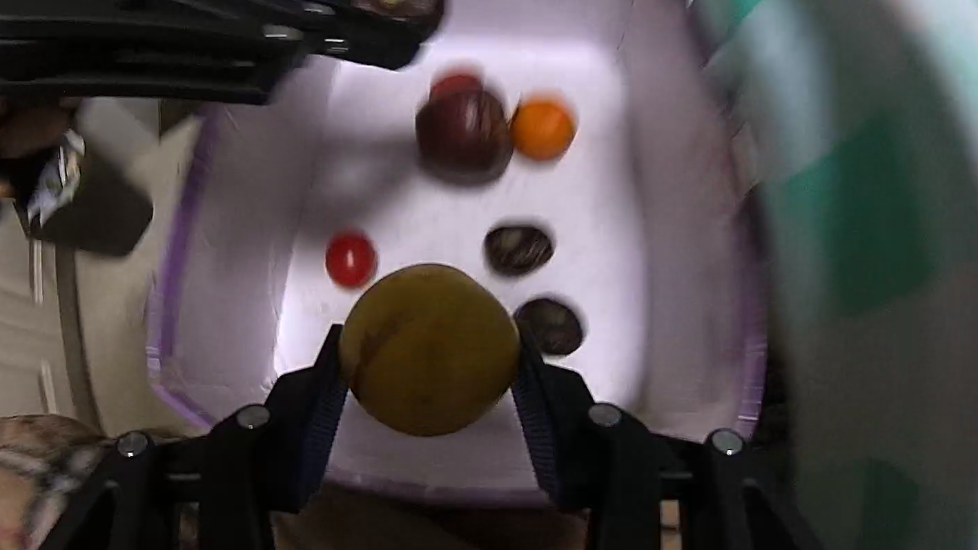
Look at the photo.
If the items were listed from top to bottom as they appear in the image, would the fruit at pixel (x=431, y=348) come after the tomato at pixel (x=350, y=254)? Yes
Would the lens need a longer focus distance for the tomato at pixel (x=350, y=254) than for the fruit at pixel (x=431, y=348)? Yes
By the rule that equal-sized things look smaller with distance, which of two equal-sized objects at these positions would seem largest, the tomato at pixel (x=350, y=254) or the fruit at pixel (x=431, y=348)? The fruit
